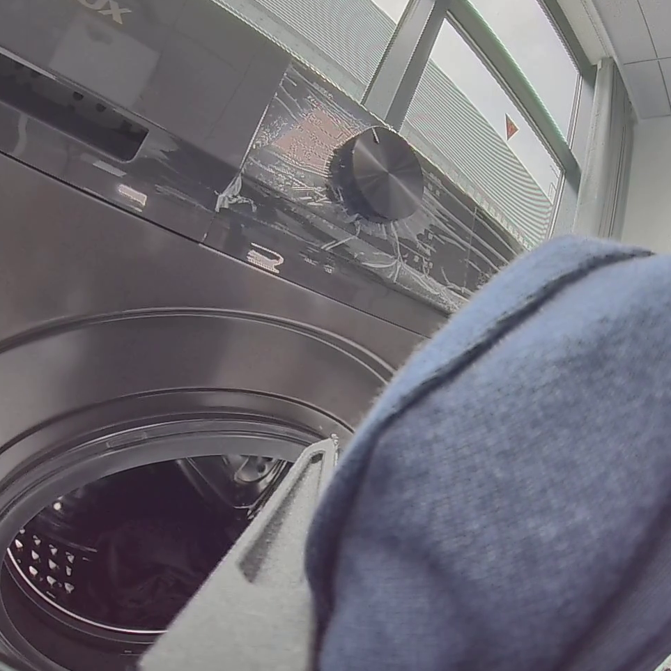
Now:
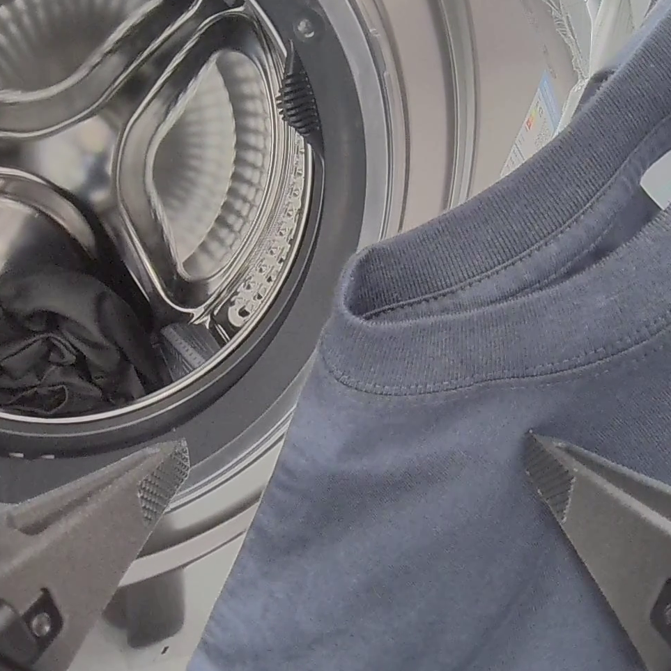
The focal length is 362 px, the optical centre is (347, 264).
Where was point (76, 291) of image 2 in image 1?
[174, 550]
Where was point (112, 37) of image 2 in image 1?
hidden
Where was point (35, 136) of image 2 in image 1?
hidden
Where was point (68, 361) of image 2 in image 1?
[170, 585]
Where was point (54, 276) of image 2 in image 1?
[154, 532]
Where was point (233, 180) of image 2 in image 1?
hidden
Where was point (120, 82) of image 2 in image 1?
hidden
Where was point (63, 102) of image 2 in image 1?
hidden
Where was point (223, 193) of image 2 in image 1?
hidden
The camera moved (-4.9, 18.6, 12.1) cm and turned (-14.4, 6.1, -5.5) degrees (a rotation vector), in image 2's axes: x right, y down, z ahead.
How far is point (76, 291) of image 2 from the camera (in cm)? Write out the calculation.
Match in image 1: (174, 550)
Lens distortion: too large to triangulate
Depth by eye ≈ 23.9 cm
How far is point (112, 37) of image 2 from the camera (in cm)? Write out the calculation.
Match in image 1: hidden, so can't triangulate
Depth by eye ≈ 28.9 cm
